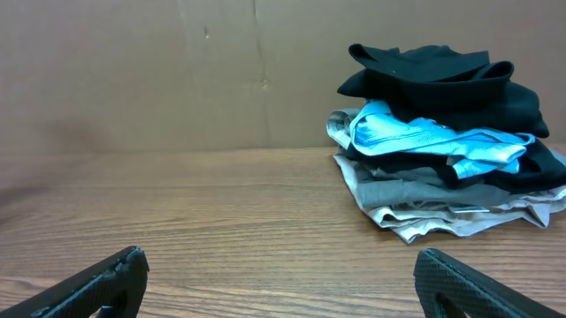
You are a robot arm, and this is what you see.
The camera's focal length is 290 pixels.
[request] Would a 51 centimetres advance of the TCP along its approach vector fall short of the cloth at (439, 84)? Reply YES or NO.
[reply] NO
[request] The light blue garment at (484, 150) — depth?
[reply] approx. 31.6 centimetres
[request] L/R offset to the light blue garment from the tips?
[reply] 22.5 centimetres right
[request] Exercise: find the lateral displacement from the fingertips to the cloth at (439, 84).
[reply] 16.1 centimetres right
